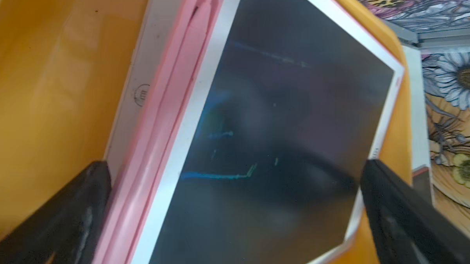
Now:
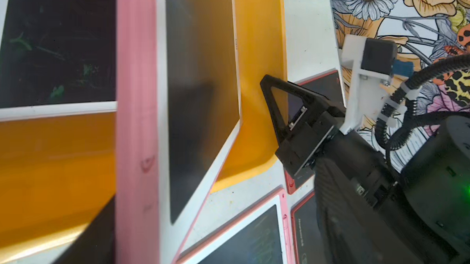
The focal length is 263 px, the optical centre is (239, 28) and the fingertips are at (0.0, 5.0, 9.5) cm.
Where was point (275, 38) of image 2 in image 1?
[401, 158]
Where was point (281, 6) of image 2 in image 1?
[408, 115]
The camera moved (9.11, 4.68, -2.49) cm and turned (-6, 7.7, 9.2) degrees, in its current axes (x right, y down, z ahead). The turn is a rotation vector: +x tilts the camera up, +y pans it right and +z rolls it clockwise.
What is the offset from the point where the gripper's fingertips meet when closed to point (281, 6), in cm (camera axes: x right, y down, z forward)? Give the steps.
Same point in image 1: (408, 115)
Lens distortion: small
Without the rotation = (408, 115) rotated by (6, -7.7, -9.2) degrees = (367, 58)
Shift in x = 367 − 281 = 86 px
Pixels from centre = 367 − 239 = 128 px
Depth = (focal length × move right − pixels from centre × move ahead) ÷ shift = (263 × 9.11 − 128 × (-2.49)) ÷ 86 = (2395.93 − (-318.72)) ÷ 86 = 2714.65 ÷ 86 = 31.6 cm
Right of the camera ≈ 5.0 cm
Down from the camera ≈ -2.5 cm
Offset = (right, down, depth) − fingertips = (5.0, -2.5, 31.6) − (0.0, 5.0, 9.5) = (5.0, -7.5, 22.1) cm
If I closed now, would that point be between the fingertips? no
